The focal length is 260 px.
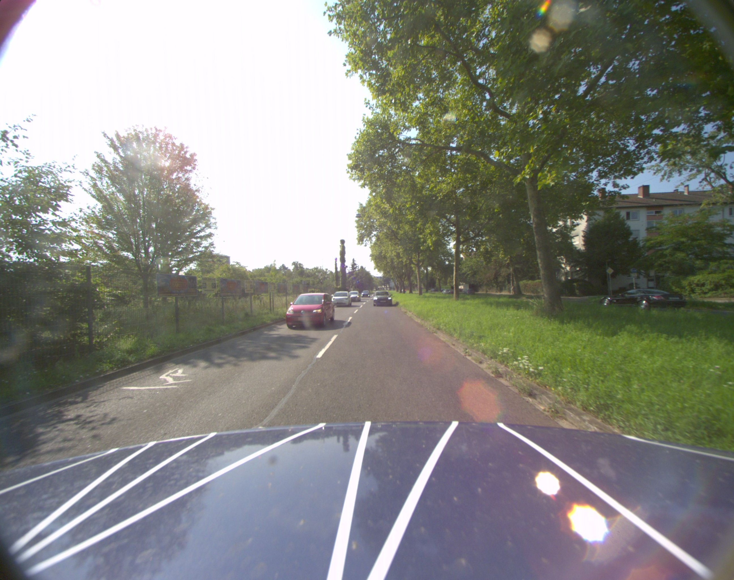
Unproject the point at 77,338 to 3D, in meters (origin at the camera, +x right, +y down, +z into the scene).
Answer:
(-7.18, 1.13, 6.37)

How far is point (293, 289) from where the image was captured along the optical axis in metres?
20.0

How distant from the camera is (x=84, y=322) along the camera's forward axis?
5660 mm

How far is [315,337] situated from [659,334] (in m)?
9.21

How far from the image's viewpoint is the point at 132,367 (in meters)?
5.48

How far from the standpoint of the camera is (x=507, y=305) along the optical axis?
14197 mm

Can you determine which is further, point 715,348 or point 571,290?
point 571,290

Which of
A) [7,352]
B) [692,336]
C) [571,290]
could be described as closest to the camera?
[7,352]

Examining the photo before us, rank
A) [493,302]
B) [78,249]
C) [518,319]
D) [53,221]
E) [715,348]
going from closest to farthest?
[715,348], [53,221], [78,249], [518,319], [493,302]

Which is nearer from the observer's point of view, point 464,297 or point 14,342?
point 14,342

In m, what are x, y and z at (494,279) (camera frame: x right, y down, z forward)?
(28.34, -3.02, 58.23)

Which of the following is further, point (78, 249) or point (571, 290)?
point (571, 290)

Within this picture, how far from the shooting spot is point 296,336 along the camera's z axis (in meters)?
9.75

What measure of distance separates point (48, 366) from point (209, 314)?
5502mm

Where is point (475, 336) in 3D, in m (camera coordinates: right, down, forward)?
(2.88, 1.17, 6.93)

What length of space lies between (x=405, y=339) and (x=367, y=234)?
28263mm

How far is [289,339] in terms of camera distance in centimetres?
894

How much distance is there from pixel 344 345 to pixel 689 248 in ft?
113

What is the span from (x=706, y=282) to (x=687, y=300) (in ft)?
39.3

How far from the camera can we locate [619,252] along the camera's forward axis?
32774 mm

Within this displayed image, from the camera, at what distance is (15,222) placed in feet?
16.2

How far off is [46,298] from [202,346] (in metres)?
3.20

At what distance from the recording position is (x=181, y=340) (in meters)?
7.48
